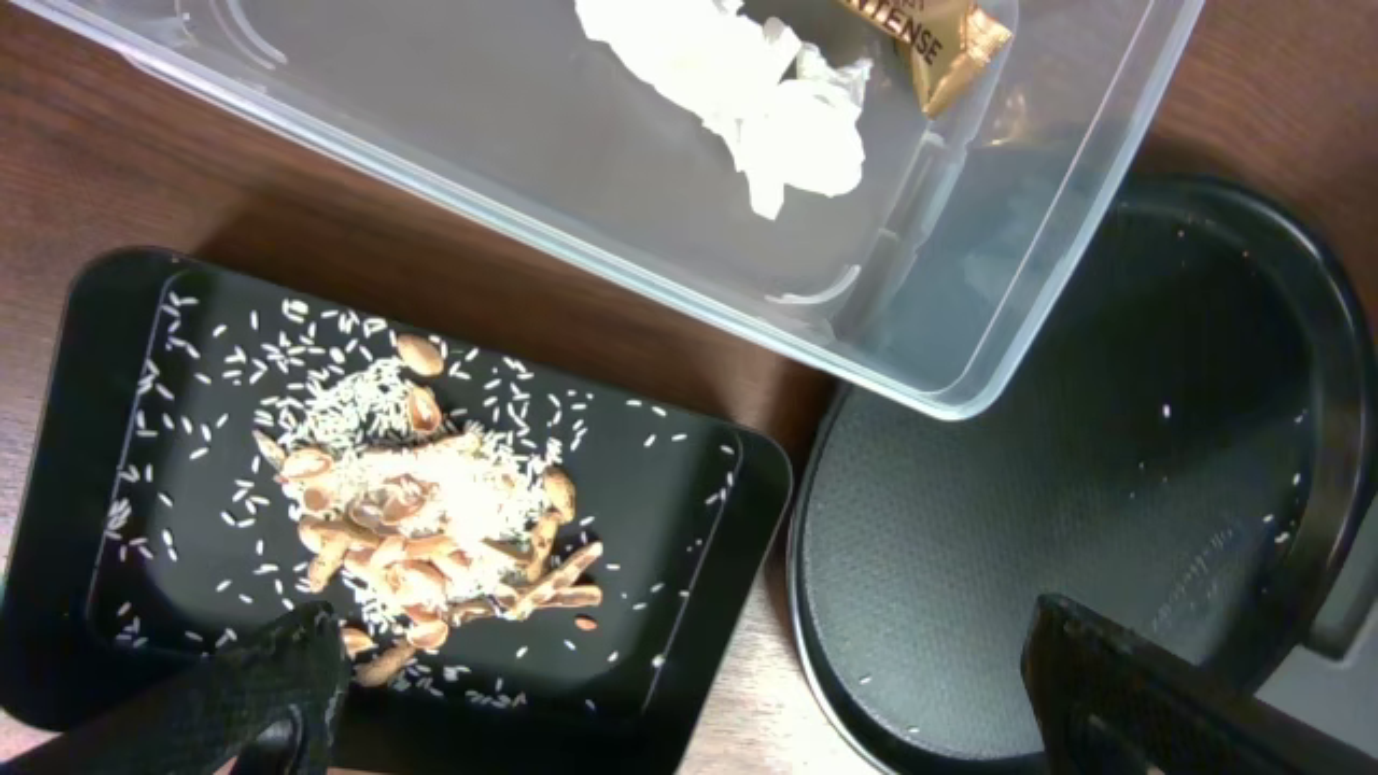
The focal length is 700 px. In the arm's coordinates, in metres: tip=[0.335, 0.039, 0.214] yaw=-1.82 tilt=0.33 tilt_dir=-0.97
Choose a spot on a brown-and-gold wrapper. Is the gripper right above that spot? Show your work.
Brown-and-gold wrapper: pixel (950, 33)
Spot straight below the gripper: (578, 359)
Error right in the image ≈ 0.149 m
Error up in the image ≈ 0.135 m
Image right, in the arm's axes = (cos(yaw), sin(yaw)) = (cos(-1.82), sin(-1.82)) = (-0.247, -0.969)
Image up, in the arm's axes = (-sin(yaw), cos(yaw)) = (0.969, -0.247)
Move = error right × image right + error up × image up = 0.149 × (-0.247, -0.969) + 0.135 × (0.969, -0.247) = (0.094, -0.178) m
Goal = tip + move = (0.335, 0.039) + (0.094, -0.178) = (0.429, -0.139) m
Distance to move = √(0.094² + (-0.178)²) = 0.201 m
Lined up (within 0.02 m)? 0.201 ≥ 0.02, so no
